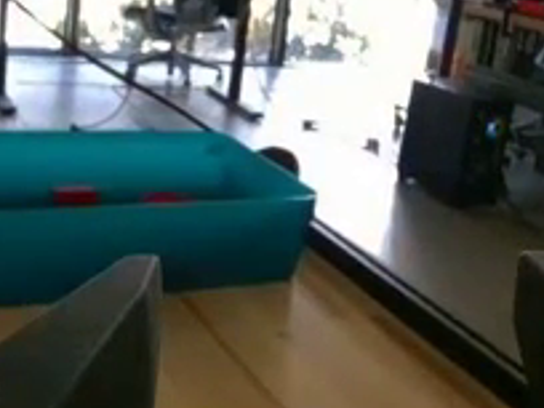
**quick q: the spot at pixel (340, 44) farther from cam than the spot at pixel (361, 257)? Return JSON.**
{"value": true}

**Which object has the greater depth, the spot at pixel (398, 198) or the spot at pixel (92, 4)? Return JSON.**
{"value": "spot at pixel (92, 4)"}

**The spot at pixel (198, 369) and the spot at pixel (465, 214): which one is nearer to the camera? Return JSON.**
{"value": "spot at pixel (198, 369)"}

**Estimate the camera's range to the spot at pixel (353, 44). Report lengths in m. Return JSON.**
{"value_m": 4.80}

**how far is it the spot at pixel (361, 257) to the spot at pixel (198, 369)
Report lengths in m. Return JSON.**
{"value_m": 0.21}

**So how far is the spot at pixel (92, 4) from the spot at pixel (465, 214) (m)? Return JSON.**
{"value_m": 2.08}

